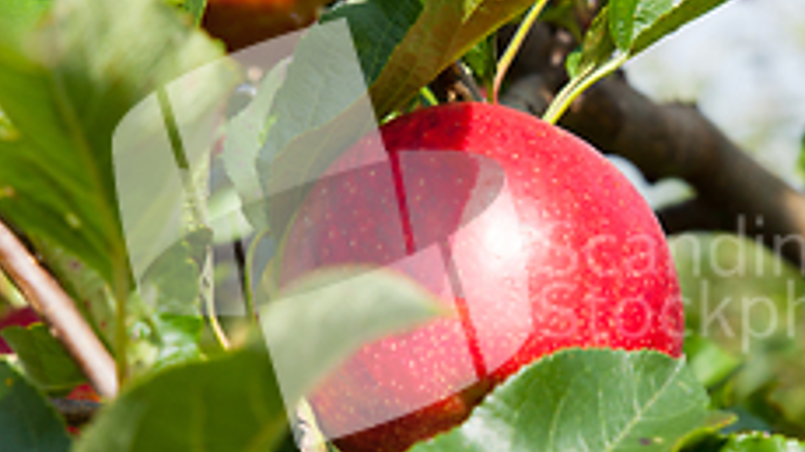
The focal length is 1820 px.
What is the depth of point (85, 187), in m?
0.25
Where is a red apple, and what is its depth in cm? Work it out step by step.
Pixel: (481, 264)
Edges: (309, 397), (642, 197)
Apparent size = √((642 − 309)² + (397 − 197)²) = 388 px
True size ≈ 6.8 cm
Depth = focal length × true size ÷ apparent size = 1820 × 6.8 ÷ 388 = 31.9 cm
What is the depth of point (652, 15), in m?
0.35
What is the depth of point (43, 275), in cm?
29.1
